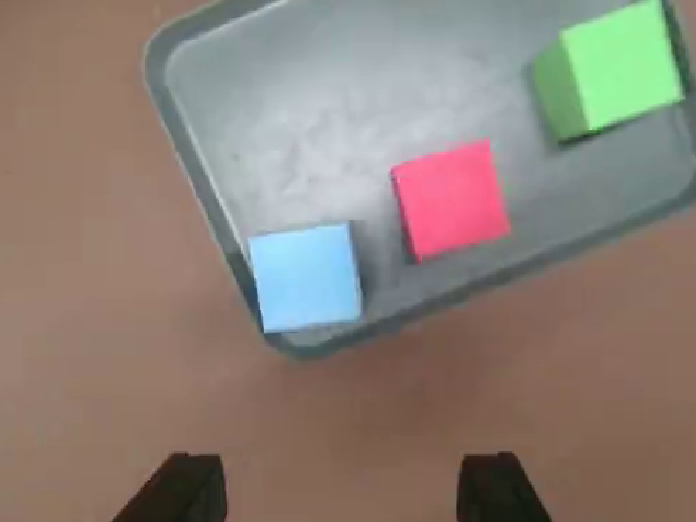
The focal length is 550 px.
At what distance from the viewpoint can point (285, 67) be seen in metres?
0.39

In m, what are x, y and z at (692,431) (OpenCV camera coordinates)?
(0.269, 0.133, 0.401)

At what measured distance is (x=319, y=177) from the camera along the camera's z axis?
15.43 inches

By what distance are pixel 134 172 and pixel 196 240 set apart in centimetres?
6.3

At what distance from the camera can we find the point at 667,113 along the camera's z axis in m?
0.38

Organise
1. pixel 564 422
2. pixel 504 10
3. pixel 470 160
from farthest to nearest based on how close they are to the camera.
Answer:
pixel 564 422, pixel 504 10, pixel 470 160

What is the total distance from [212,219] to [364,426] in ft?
0.62

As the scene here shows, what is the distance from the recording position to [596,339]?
0.40 metres

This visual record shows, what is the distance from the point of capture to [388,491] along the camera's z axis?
0.41m

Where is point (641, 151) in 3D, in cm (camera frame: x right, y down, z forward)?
(21.1, -7.9, 38.3)

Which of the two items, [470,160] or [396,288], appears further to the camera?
[396,288]

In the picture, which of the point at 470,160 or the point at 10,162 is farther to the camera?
the point at 10,162

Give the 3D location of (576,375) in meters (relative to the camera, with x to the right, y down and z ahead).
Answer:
(0.174, 0.087, 0.400)

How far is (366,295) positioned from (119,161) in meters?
0.20

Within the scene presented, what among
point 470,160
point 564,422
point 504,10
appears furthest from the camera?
point 564,422

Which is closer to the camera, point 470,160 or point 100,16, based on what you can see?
point 470,160

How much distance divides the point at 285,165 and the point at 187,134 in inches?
2.80

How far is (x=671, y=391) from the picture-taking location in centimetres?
39.9

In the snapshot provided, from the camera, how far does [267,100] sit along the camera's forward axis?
388 mm

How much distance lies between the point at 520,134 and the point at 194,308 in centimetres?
26.6

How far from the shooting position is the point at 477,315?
1.309ft

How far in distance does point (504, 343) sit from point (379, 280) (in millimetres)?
106

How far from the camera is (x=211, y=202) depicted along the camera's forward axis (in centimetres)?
39.1
